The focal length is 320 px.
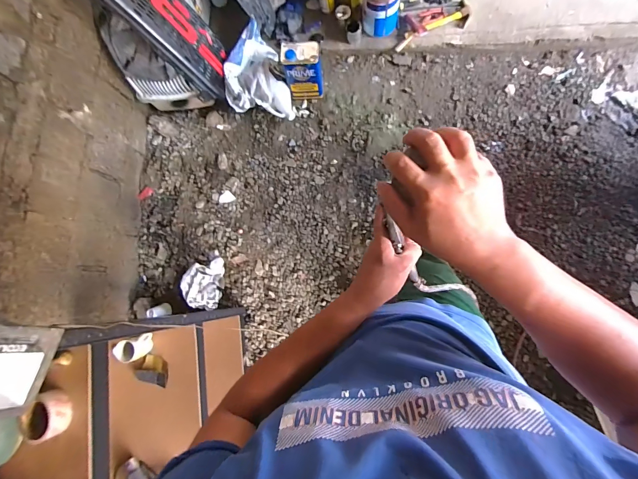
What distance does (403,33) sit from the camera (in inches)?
60.74

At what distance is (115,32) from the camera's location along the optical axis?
1327 mm

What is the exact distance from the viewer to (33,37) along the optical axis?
1.117 meters

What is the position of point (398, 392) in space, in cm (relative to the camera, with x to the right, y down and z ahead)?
(7.9, 15.1, 31.3)

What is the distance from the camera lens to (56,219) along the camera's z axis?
1.243 metres

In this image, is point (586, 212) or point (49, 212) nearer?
point (49, 212)

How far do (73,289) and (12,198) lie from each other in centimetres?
43.6

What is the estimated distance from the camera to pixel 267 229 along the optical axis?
5.247 feet

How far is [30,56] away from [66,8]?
0.855ft

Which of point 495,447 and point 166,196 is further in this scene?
point 166,196

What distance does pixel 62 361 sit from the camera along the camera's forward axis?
695 mm

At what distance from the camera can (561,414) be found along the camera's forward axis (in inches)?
10.27

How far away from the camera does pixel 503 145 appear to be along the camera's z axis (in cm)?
148.4

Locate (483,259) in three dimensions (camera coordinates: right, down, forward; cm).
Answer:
(15.9, 1.9, 30.6)

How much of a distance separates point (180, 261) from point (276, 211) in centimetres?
56.3

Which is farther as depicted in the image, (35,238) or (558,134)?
(558,134)

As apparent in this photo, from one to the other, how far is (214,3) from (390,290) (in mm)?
1892

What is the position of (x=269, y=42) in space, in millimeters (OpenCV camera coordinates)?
(-248, -992, 1598)

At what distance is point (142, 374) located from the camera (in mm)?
1122

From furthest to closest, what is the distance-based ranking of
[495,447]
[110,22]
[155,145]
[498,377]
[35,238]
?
1. [155,145]
2. [110,22]
3. [35,238]
4. [498,377]
5. [495,447]

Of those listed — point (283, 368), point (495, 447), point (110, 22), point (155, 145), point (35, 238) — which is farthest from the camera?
point (155, 145)

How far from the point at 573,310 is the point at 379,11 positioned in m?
1.560

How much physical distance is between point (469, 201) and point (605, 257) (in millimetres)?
1532
